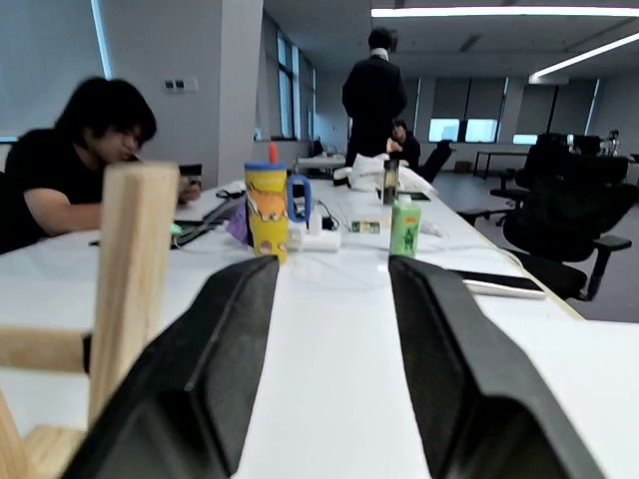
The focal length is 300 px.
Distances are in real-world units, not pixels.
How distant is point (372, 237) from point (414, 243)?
198 millimetres

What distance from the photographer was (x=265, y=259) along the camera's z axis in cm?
9.0

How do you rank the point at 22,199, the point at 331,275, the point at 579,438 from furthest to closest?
the point at 22,199
the point at 331,275
the point at 579,438

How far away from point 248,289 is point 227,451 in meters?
0.034

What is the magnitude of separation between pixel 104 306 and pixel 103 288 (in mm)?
10

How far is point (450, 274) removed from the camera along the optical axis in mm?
75

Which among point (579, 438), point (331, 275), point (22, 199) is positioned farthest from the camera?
point (22, 199)

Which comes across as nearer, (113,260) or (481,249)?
(113,260)

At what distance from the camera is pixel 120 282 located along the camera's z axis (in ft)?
0.532

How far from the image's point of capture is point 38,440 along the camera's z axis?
237 mm

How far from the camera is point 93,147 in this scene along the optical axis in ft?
3.232

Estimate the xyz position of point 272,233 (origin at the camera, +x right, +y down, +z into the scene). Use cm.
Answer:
(-10.7, -4.7, 63.2)

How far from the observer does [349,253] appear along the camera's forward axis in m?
0.737

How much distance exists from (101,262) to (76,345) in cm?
6.9

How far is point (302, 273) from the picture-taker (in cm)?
61.9

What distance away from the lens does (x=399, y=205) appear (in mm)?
654

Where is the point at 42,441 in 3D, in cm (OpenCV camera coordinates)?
(-22.4, 14.9, 23.6)

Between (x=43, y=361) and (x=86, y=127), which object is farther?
(x=86, y=127)

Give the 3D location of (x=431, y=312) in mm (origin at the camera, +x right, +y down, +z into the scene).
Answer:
(23, 12, 65)

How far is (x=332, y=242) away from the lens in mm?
745

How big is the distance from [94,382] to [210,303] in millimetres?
163
